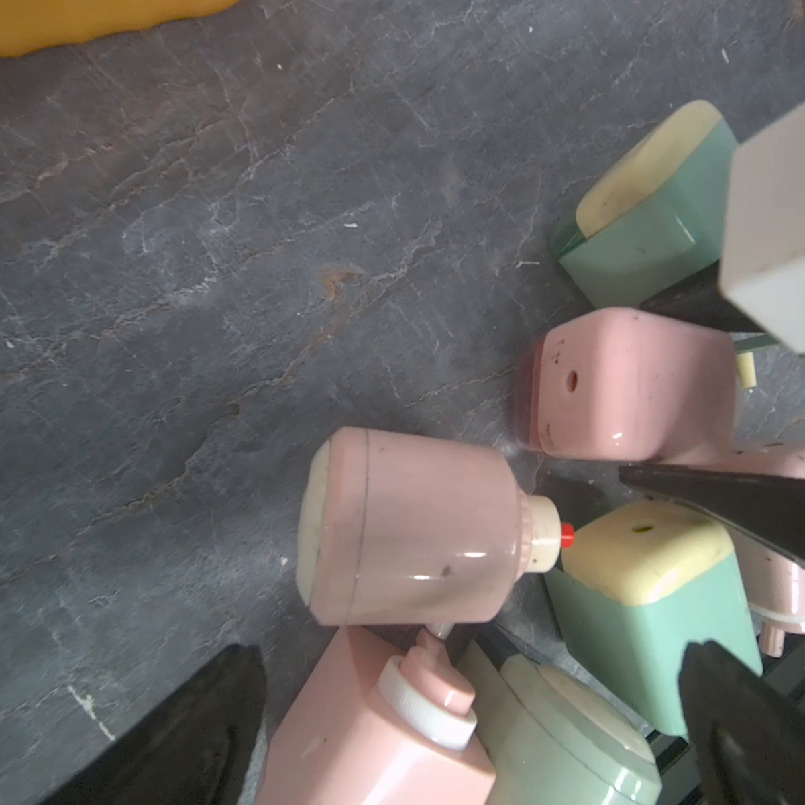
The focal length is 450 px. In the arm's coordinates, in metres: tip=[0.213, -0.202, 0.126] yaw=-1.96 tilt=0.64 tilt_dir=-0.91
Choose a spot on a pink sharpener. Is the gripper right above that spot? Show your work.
Pink sharpener: at (381, 739)
Going straight down, the gripper lands at: (427, 606)
Error right in the picture ≈ -0.011 m
Error up in the picture ≈ -0.036 m
Picture right, in the arm's axes = (cos(yaw), sin(yaw)) = (cos(-1.96), sin(-1.96)) = (-0.379, -0.925)
Picture up, in the arm's axes = (-sin(yaw), cos(yaw)) = (0.925, -0.379)
Move = error right × picture right + error up × picture up = -0.011 × (-0.379, -0.925) + (-0.036) × (0.925, -0.379) = (-0.029, 0.024) m
Goal = tip + move = (0.213, -0.202) + (-0.029, 0.024) = (0.184, -0.178) m
Distance to move = √((-0.029)² + 0.024²) = 0.038 m
Lined up (within 0.02 m)? 0.038 ≥ 0.02, so no
